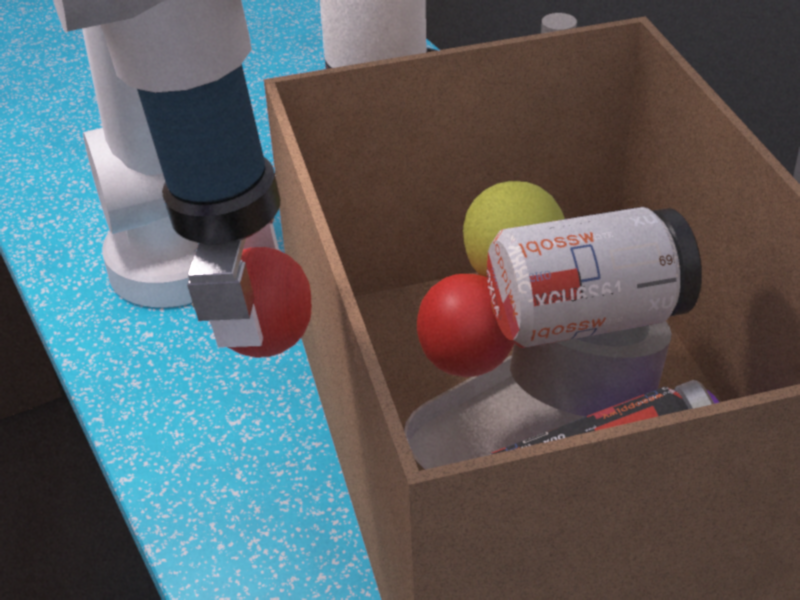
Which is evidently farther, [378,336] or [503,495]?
[378,336]

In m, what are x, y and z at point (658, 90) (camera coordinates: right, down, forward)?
(0.197, -0.160, 0.906)

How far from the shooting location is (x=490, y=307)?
0.779m

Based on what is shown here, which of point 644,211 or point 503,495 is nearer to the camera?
point 503,495

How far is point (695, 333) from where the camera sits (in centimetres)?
92.7

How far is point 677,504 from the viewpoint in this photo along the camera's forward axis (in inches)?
25.22

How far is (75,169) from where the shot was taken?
1177 mm

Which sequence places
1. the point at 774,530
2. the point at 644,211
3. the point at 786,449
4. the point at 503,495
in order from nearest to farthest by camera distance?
the point at 503,495 < the point at 786,449 < the point at 774,530 < the point at 644,211

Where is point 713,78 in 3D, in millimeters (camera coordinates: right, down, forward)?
(798, -564, 3024)

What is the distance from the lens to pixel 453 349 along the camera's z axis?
2.558 ft

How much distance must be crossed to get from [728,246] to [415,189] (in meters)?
0.254

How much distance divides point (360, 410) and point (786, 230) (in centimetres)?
29.8

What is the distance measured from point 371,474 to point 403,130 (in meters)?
0.318

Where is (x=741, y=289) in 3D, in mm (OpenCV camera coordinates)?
(240, -7, 836)

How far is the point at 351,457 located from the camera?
0.790m

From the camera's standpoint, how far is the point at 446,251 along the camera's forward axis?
1007 millimetres

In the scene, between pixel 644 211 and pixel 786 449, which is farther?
pixel 644 211

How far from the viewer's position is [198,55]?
533mm

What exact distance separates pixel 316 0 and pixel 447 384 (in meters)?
0.678

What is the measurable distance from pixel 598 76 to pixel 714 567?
41.2 centimetres

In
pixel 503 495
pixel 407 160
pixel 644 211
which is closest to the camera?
pixel 503 495

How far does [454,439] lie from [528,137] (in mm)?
253

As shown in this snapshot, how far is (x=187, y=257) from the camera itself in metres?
1.009
